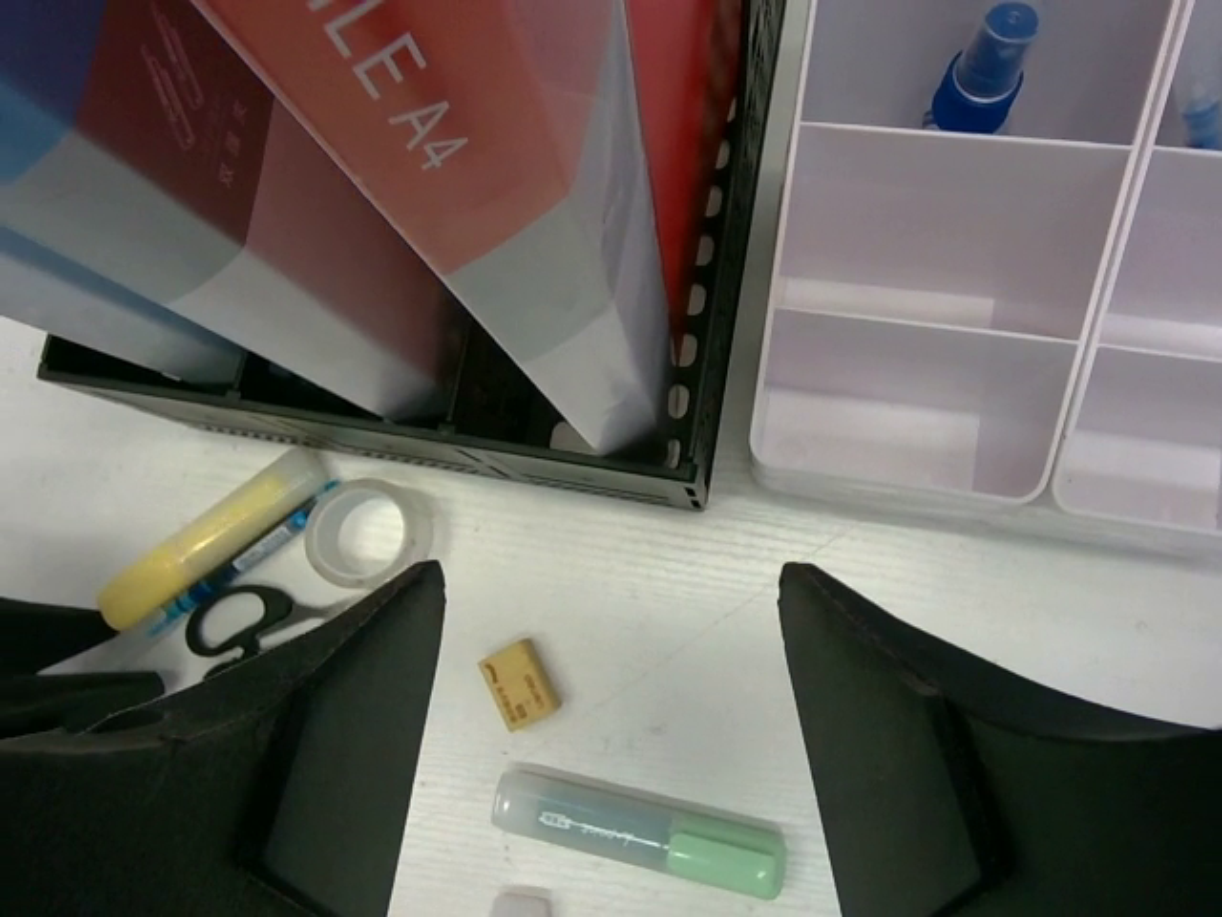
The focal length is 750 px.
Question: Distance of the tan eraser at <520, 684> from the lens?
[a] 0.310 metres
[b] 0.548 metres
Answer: a

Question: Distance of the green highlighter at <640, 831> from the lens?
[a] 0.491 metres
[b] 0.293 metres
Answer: b

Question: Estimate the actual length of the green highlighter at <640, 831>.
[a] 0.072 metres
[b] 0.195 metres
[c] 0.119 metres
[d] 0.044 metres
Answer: c

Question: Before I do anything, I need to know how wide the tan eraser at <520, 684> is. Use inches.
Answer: 1.0 inches

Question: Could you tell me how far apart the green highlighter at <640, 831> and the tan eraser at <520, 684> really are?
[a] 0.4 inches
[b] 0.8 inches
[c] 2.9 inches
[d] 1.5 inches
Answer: c

